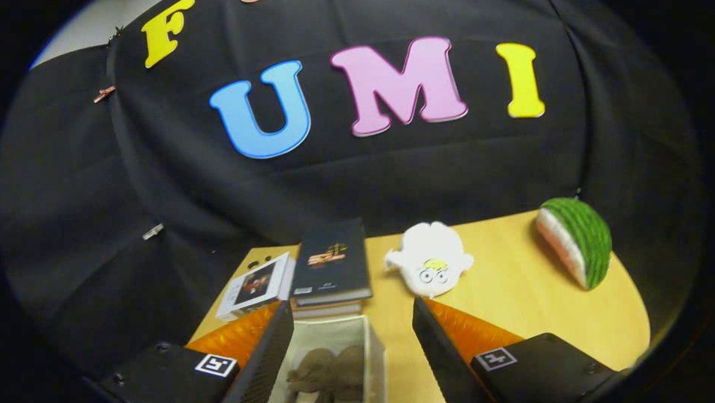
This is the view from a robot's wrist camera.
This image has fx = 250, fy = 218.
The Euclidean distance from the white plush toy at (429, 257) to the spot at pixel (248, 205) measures 0.670 meters.
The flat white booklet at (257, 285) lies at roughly 0.559 meters from the camera.
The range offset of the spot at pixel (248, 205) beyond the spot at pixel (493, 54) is 0.293 meters.
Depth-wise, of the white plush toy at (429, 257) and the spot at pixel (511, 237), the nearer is the white plush toy at (429, 257).
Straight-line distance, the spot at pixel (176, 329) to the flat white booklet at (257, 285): 0.708 meters.
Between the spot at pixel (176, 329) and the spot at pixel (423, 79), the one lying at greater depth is the spot at pixel (176, 329).
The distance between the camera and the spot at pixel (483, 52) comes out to 0.560 meters.
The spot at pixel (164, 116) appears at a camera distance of 0.672 meters.
